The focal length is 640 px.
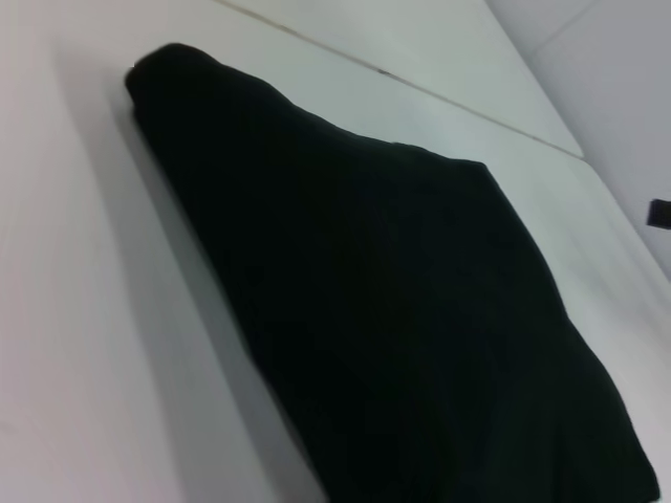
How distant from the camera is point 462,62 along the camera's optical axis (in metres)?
0.663

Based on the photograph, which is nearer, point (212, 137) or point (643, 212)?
point (212, 137)

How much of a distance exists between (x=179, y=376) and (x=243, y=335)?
0.113ft

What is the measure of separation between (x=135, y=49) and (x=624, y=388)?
15.99 inches

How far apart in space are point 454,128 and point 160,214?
350 mm

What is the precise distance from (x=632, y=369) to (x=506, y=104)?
318mm

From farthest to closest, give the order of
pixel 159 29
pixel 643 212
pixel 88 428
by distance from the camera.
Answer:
pixel 643 212
pixel 159 29
pixel 88 428

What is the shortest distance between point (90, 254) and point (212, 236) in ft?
0.161

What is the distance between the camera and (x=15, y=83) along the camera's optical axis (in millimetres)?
222

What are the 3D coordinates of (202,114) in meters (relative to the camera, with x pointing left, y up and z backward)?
(0.049, 0.055, -0.249)

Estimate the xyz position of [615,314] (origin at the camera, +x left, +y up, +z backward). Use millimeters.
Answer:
(-250, -52, -561)

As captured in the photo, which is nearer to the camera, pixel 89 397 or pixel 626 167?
pixel 89 397

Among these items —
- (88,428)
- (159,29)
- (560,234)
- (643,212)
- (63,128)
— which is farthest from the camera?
(643,212)

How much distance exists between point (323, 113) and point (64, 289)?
0.729 ft

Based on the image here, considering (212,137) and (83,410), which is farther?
(212,137)

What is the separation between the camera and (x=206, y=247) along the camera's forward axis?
241 millimetres

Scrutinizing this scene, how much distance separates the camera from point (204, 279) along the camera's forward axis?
0.233m

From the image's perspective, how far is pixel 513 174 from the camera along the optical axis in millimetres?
578

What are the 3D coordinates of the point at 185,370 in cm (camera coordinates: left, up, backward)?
(4.6, -3.7, -20.5)

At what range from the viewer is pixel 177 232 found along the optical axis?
0.237 m

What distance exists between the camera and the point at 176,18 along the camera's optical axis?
1.046 ft

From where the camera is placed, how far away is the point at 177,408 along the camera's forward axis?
195 mm

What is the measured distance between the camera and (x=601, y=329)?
0.512 metres
